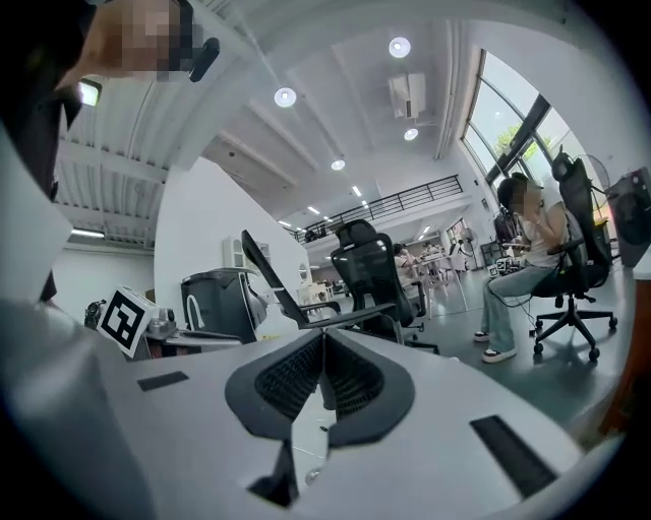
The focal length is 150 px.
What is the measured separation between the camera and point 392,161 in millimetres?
5059

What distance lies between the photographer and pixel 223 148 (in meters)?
4.10

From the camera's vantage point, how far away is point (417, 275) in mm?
1910

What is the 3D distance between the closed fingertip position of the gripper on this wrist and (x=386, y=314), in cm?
45.4

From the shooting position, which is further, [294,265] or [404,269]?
[294,265]

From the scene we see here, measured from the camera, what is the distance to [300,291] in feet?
13.15

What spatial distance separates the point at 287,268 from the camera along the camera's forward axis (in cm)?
384.7

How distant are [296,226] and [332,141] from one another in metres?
4.08

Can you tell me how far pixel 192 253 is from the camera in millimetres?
1872

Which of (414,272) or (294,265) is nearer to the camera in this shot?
(414,272)

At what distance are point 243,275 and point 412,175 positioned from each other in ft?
20.39

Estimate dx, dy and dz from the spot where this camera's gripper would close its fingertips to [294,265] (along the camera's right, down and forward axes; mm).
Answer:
(-860, 161, 4101)

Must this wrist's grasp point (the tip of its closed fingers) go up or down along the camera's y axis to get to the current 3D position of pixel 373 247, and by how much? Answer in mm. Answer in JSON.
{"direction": "up", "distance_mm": 118}

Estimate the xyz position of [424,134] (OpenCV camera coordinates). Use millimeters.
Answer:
(3470, -4341, 3986)

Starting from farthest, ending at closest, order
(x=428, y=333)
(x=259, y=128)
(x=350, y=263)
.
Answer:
1. (x=259, y=128)
2. (x=428, y=333)
3. (x=350, y=263)

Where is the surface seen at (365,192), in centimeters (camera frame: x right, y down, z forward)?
(158.3, -260.6, 574.9)

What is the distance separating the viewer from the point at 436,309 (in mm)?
1863

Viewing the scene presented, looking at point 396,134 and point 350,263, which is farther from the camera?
point 396,134

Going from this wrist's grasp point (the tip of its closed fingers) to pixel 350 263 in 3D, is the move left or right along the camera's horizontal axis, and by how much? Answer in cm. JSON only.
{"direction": "right", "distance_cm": 17.6}

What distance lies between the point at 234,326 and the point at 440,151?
705.1 centimetres

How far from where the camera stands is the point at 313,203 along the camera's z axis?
6519 millimetres

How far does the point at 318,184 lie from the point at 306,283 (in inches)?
168.03

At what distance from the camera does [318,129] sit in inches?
165.12

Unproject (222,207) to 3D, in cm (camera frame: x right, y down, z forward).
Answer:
(-199.0, -96.8, 256.4)

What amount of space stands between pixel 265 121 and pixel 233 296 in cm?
523.8

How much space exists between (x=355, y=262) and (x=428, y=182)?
5.75 meters

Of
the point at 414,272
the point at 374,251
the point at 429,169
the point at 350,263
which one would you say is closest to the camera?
the point at 374,251
